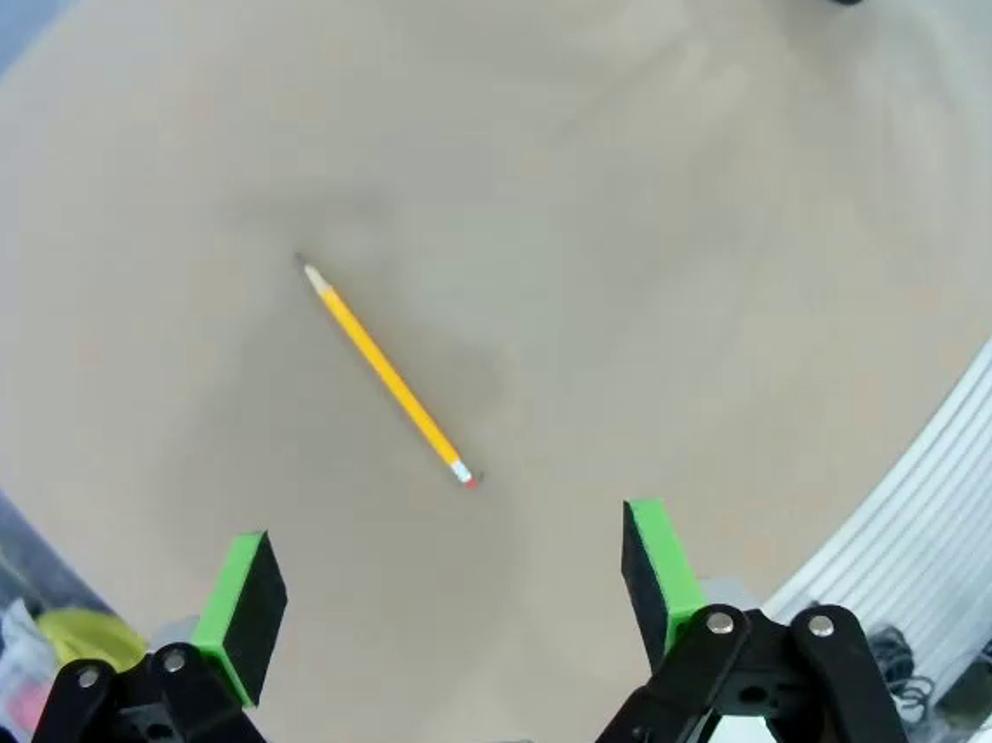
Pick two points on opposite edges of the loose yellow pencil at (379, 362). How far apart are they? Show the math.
Real size ≈ 16.2 cm
Edge pixels: (299, 256), (473, 487)
Size in pixels = √((473 - 299)² + (487 - 256)²) = 289 px
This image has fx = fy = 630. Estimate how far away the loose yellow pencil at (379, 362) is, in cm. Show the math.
Distance from the camera = focal length × real size / size in pixels = 630 × 16.2 / 289 = 35.3 cm
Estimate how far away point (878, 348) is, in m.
0.37
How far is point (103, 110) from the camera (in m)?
0.31
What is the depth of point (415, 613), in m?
0.37
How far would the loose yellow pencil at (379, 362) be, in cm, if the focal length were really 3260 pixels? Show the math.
Distance from the camera = focal length × real size / size in pixels = 3260 × 16.2 / 289 = 182.7 cm
